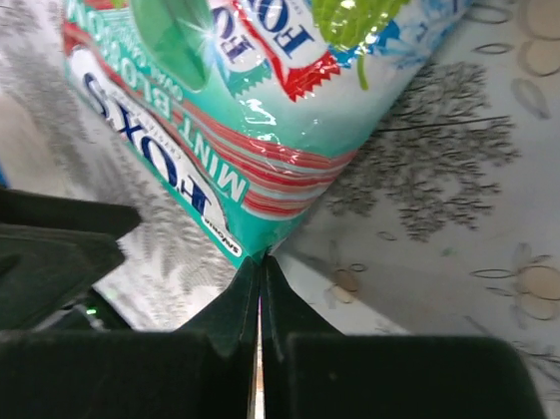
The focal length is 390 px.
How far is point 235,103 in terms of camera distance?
98 millimetres

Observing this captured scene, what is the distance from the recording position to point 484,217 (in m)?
0.10

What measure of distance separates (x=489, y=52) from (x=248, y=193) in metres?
0.07

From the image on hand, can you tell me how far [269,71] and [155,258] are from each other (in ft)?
0.64

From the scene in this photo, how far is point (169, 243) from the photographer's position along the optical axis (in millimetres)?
228

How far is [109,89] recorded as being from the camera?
0.14m

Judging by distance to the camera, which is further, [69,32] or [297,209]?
[69,32]

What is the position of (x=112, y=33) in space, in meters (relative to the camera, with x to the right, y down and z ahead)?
(-0.052, -0.055, 0.120)

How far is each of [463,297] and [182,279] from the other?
17.2 cm

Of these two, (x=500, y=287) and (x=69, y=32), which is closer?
(x=500, y=287)

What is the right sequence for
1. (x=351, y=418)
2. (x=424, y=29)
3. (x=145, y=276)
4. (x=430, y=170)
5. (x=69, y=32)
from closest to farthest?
(x=351, y=418), (x=424, y=29), (x=430, y=170), (x=69, y=32), (x=145, y=276)

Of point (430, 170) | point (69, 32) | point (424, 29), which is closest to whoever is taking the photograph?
point (424, 29)

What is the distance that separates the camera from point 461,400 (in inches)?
1.22

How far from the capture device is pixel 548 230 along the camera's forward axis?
3.49 inches

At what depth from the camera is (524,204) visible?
89 millimetres

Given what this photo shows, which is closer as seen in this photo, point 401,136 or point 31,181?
point 401,136

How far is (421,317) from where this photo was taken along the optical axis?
0.411 feet

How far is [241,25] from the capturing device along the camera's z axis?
8.6cm

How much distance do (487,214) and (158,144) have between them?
0.10m

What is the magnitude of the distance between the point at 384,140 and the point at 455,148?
0.71 inches

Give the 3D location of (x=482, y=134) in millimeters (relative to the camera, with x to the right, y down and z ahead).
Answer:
(45, -17, 88)

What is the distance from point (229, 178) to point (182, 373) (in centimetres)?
8.3

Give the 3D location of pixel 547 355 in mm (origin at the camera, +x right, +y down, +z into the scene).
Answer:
(69, 38, 103)
